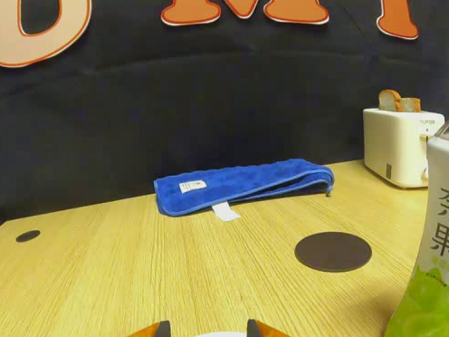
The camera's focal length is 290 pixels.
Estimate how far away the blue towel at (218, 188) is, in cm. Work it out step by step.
Real size ≈ 34.9 cm
Endpoints: (156, 198), (331, 172)
Size in pixels = √((331 − 156)² + (198 − 172)²) = 177 px
Distance from the camera = focal length × real size / size in pixels = 290 × 34.9 / 177 = 57.2 cm
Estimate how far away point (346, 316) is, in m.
0.223
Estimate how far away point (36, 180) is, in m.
0.573
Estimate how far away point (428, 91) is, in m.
0.541
